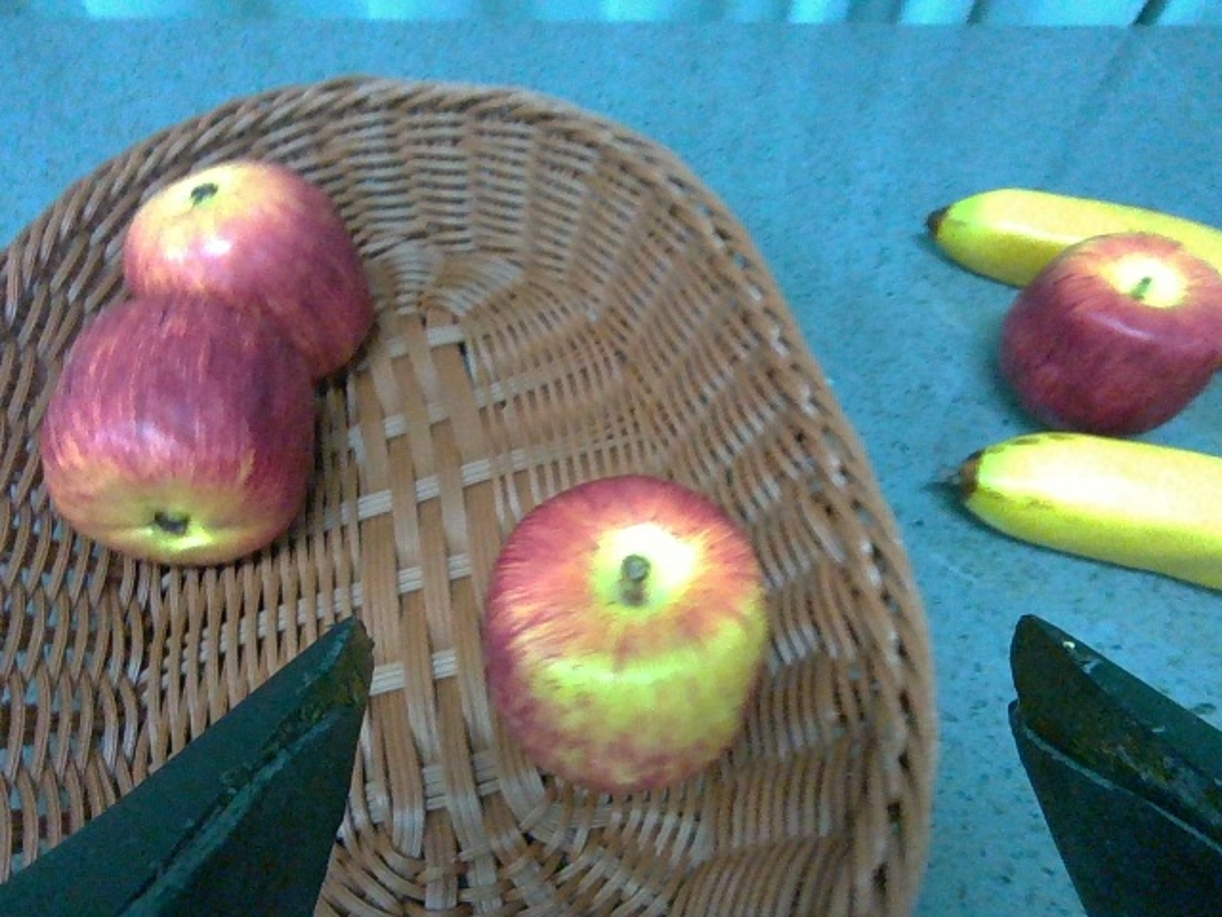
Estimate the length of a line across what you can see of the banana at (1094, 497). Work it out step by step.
Actual size: about 3.8 cm
Opposite edges: (1081, 554), (1109, 439)
Apparent size = sqrt((1109 - 1081)^2 + (554 - 439)^2) = 118 px
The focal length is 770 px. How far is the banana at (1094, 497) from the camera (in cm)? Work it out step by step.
Depth = focal length * actual size / apparent size = 770 * 3.8 / 118 = 24.8 cm
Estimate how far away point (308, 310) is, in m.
0.236
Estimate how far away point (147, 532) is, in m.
0.205
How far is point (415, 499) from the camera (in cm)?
24.8
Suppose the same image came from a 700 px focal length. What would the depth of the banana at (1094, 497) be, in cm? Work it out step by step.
Depth = focal length * actual size / apparent size = 700 * 3.8 / 118 = 22.5 cm
